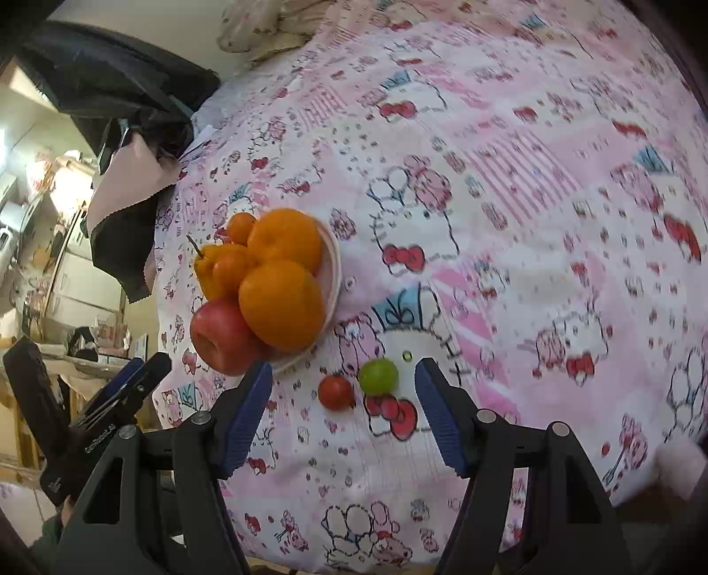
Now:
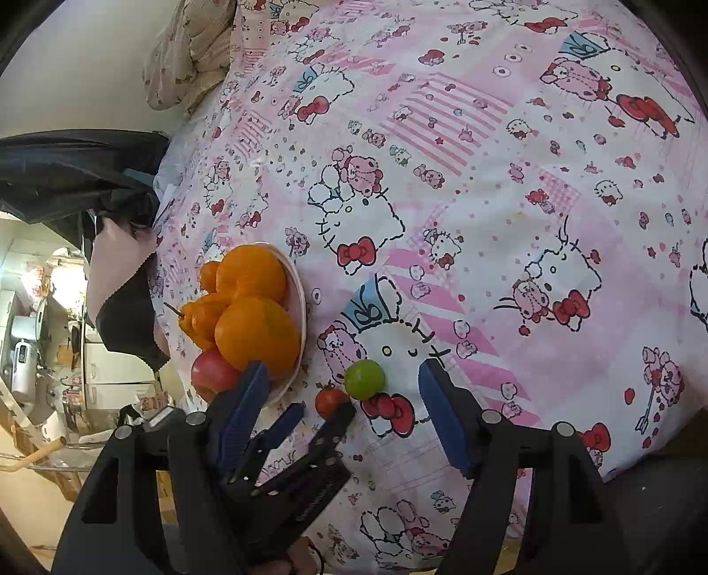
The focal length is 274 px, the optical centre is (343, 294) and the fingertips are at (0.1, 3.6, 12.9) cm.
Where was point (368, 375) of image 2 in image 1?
[384, 375]
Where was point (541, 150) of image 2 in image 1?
[593, 232]
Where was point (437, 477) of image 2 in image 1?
[423, 485]
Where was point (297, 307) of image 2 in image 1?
[327, 287]
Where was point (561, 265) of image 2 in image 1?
[582, 328]
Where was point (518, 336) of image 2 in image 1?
[530, 376]
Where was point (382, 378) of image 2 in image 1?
[395, 380]
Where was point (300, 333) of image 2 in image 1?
[326, 314]
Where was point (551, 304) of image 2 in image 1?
[566, 357]
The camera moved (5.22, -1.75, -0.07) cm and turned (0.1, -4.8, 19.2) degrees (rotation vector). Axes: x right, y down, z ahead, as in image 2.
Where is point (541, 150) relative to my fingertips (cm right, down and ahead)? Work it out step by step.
Match in image 1: (593, 232)
Lens distortion: too large to triangulate
Depth ≈ 13.4 cm
Right of the camera ≈ 14.0 cm
Down from the camera ≈ -10.2 cm
Offset = (right, down, depth) − fingertips = (14.0, -10.2, 13.4) − (0.1, 3.6, 12.9) = (13.9, -13.8, 0.5) cm
Between the fingers? no
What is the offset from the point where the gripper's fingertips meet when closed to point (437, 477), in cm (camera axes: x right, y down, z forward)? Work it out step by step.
Match in image 1: (423, 485)
Lens distortion: too large to triangulate
Depth ≈ 16.3 cm
Right of the camera ≈ 7.2 cm
Down from the camera ≈ 13.9 cm
Offset = (right, down, depth) − fingertips = (7.2, 13.9, 16.3) − (0.1, 3.6, 12.9) = (7.1, 10.3, 3.4) cm
Between the fingers? no
